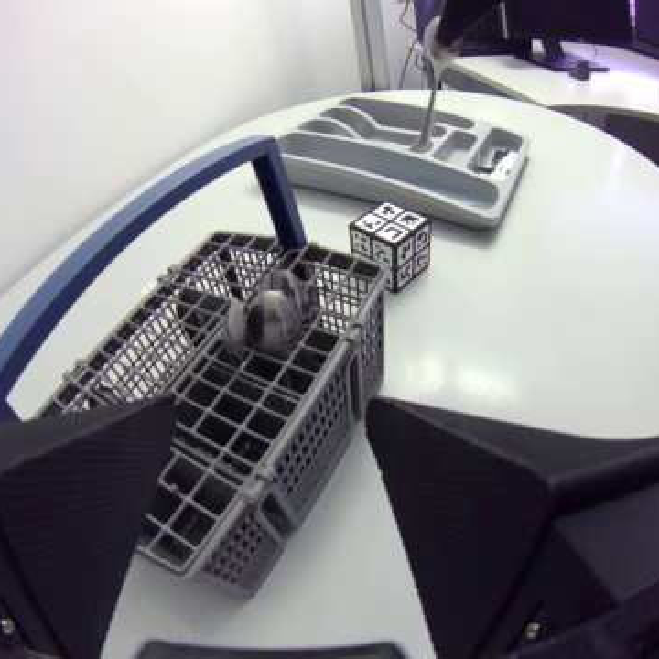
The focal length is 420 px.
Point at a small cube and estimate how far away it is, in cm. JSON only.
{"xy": [390, 229], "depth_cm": 38.5}
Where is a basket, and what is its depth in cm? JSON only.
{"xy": [270, 405], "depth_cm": 20.9}
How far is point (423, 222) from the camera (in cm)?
38.5
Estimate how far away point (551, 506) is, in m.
0.039
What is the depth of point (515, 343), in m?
0.329
